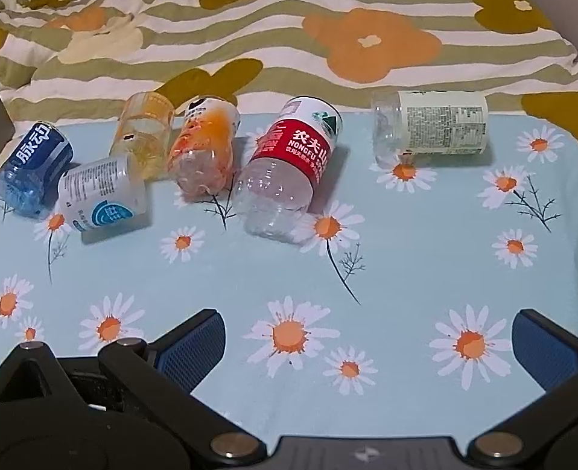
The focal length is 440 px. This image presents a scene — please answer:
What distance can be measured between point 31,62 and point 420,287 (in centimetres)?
113.1

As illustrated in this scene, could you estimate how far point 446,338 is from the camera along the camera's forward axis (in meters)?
0.31

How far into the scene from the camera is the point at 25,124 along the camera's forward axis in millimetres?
900

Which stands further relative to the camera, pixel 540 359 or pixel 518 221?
pixel 518 221

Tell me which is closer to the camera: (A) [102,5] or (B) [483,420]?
(B) [483,420]

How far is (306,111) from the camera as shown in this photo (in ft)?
1.27

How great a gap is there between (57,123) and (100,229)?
0.61m

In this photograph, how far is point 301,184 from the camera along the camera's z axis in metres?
0.36

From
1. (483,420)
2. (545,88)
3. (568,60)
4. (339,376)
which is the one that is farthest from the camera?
(568,60)

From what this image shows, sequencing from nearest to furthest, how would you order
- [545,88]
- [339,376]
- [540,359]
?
[540,359], [339,376], [545,88]

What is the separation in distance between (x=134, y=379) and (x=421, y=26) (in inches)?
38.97

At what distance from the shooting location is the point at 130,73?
935 mm

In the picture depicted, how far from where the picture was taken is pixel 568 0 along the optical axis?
0.94 meters

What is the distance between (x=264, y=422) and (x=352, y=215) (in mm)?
190

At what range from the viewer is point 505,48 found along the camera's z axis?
78.7cm

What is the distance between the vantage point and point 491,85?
2.291 feet

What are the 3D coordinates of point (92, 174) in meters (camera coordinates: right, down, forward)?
(-0.180, -0.051, 0.379)

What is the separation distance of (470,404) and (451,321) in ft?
0.22

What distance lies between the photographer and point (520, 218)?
14.14 inches

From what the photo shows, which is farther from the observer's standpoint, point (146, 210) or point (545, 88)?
point (545, 88)

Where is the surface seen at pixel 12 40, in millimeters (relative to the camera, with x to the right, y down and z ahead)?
(-770, -492, 965)

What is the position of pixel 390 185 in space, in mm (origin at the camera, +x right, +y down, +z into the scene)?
(92, -45, 403)

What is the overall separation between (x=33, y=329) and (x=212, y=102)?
0.27 meters
